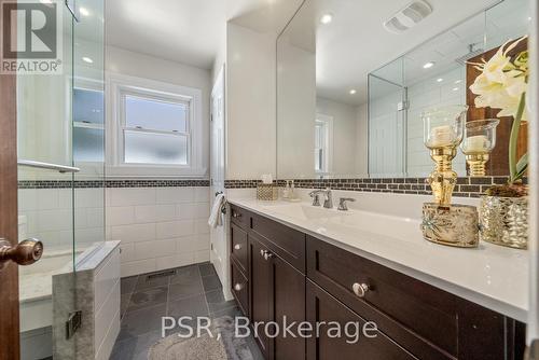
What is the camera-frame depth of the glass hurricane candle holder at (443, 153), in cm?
61.0
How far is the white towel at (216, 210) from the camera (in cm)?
169.8
